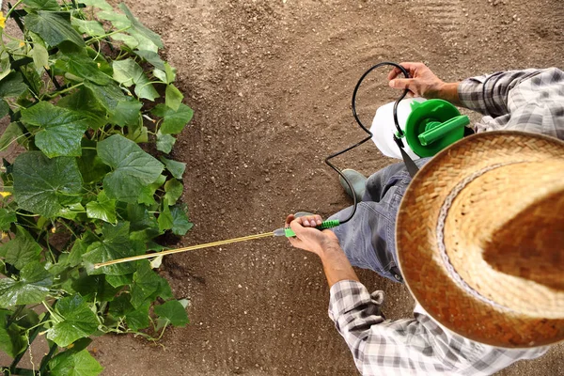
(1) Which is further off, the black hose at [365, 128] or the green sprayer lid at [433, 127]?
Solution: black hose
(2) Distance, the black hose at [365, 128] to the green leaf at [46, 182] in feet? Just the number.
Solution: 3.2
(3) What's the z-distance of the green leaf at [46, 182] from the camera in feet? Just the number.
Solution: 4.5
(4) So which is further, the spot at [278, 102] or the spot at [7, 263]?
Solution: spot at [278, 102]
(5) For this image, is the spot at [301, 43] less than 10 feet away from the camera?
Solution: Yes.
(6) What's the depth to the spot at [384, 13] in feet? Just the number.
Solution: 6.6
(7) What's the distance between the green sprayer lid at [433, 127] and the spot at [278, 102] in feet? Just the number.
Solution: 2.6
